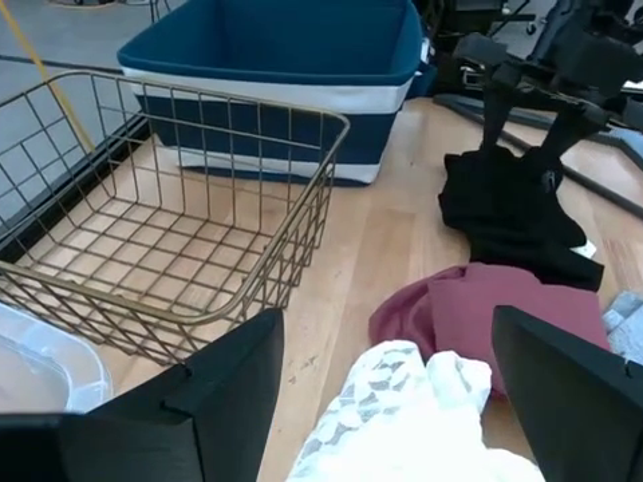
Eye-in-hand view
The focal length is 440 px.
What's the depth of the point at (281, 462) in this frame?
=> About 10.6 inches.
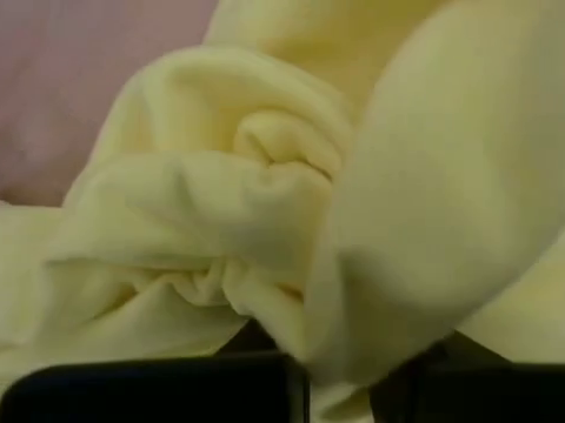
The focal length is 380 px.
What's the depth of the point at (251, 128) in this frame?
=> About 3.5 inches.
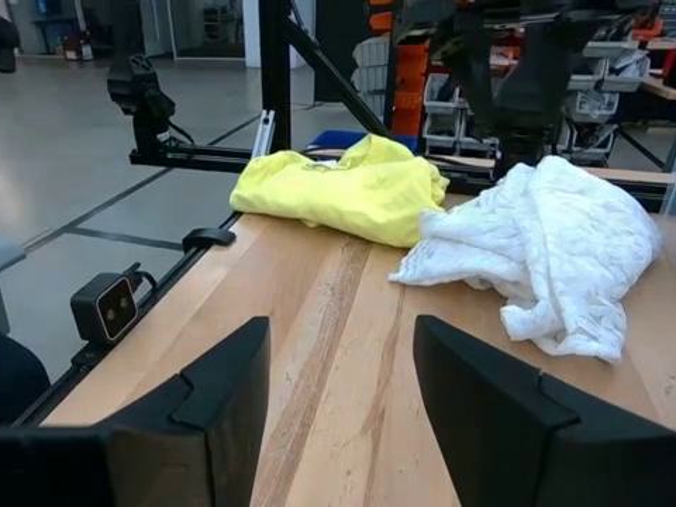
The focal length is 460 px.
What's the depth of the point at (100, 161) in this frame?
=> About 130.9 inches.
